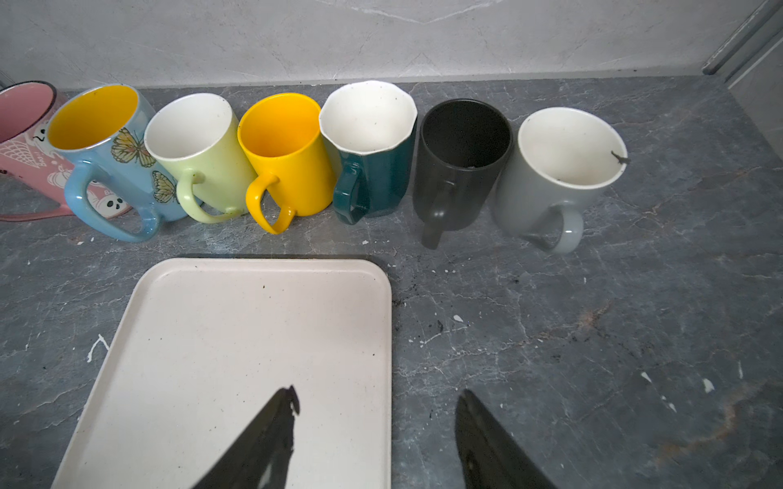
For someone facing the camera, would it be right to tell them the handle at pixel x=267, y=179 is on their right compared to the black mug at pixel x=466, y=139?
Yes
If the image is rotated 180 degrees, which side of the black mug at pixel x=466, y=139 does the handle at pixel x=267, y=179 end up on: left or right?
Right
